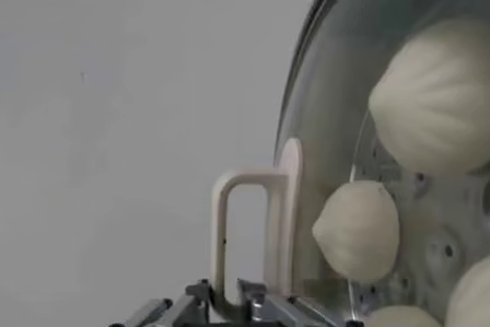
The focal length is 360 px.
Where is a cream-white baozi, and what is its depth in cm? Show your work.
Location: (357, 225)
Opposite edges: (338, 188), (382, 276)
Size in the image = sqrt((382 - 338)^2 + (276 - 188)^2) = 98 px
True size ≈ 7.2 cm
Depth = focal length * true size / size in the image = 360 * 7.2 / 98 = 26.4 cm
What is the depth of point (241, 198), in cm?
52.8
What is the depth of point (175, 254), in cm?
54.2
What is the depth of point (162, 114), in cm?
50.2
